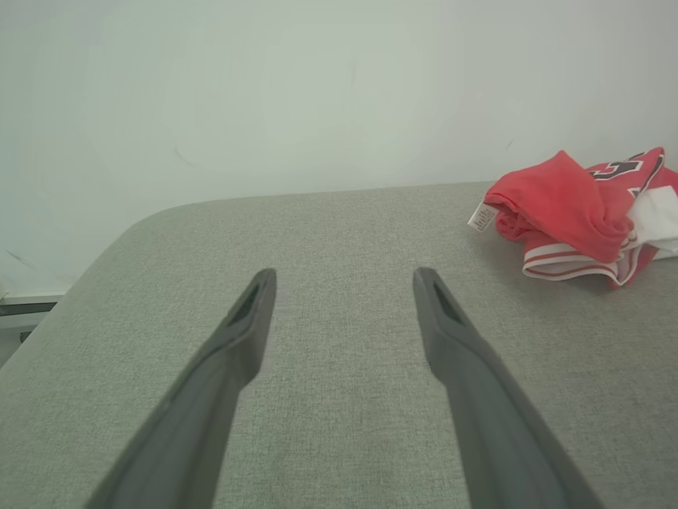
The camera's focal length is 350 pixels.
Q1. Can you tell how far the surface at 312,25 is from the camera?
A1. The camera sees the surface at 312,25 at a depth of 52.1 cm.

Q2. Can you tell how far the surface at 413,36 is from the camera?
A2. The camera sees the surface at 413,36 at a depth of 52.8 cm.

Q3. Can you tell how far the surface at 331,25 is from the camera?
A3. The camera sees the surface at 331,25 at a depth of 52.0 cm.

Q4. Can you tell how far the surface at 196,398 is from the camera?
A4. The camera sees the surface at 196,398 at a depth of 6.6 cm.

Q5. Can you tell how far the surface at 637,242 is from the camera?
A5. The camera sees the surface at 637,242 at a depth of 23.8 cm.

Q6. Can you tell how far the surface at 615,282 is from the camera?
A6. The camera sees the surface at 615,282 at a depth of 26.2 cm.

